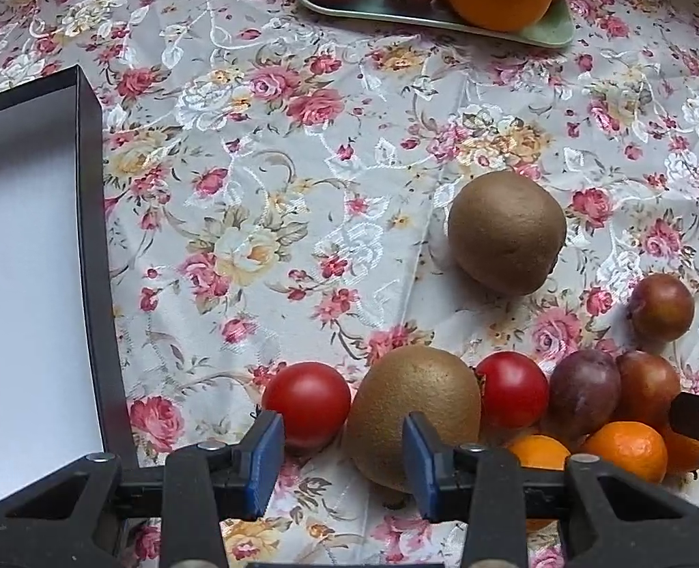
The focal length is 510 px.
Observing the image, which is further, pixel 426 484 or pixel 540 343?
pixel 540 343

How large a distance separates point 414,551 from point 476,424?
59 millimetres

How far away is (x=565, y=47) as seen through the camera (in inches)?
11.45

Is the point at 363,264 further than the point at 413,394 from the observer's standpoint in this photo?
Yes

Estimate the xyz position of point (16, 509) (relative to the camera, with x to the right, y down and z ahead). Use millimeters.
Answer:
(-57, 38, 67)

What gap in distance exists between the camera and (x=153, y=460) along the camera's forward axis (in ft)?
0.66

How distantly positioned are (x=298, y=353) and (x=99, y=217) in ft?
0.37

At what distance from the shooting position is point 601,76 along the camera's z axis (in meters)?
0.29

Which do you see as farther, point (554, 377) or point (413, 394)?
point (554, 377)

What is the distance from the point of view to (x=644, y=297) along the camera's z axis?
220mm

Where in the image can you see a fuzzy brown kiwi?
(414, 413)

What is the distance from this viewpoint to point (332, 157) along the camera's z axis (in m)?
0.25

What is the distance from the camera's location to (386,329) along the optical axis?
0.23 meters

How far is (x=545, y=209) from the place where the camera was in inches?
8.10

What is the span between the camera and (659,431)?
0.20 meters

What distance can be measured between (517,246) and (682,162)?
17.5cm

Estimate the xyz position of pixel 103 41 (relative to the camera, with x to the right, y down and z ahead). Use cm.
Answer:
(-15.4, -15.4, 26.8)

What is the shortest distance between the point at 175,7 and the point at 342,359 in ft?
0.80
